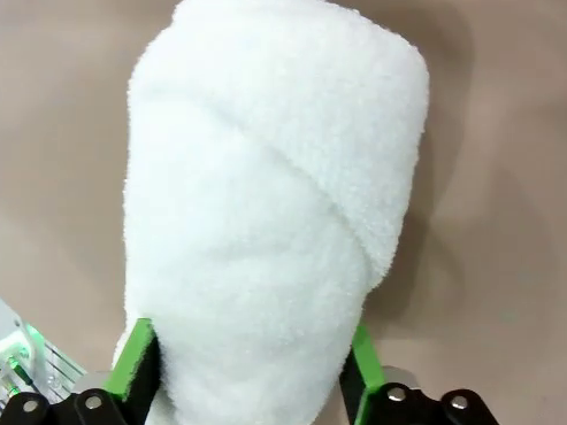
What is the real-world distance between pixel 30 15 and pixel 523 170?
0.28m

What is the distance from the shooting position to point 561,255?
0.12m

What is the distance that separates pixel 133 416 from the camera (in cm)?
9.5

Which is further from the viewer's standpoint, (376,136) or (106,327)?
(106,327)

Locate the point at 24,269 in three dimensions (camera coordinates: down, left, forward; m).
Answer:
(0.041, 0.189, 0.262)

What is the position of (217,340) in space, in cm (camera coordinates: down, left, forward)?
(3.5, 1.7, 10.8)

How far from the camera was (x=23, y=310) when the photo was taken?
0.28 metres

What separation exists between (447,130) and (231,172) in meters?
0.08

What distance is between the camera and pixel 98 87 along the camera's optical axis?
198 millimetres

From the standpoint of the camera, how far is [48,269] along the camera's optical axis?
0.809ft

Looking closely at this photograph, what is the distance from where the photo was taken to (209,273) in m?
0.10

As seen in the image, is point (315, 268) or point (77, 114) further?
point (77, 114)

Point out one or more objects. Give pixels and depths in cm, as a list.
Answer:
- white towel (271,216): 9.5 cm

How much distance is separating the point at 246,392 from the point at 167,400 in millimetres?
30

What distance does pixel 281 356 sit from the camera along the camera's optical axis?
0.11 m

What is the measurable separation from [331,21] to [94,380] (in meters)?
0.11

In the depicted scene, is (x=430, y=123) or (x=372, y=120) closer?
(x=372, y=120)

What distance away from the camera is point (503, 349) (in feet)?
0.46
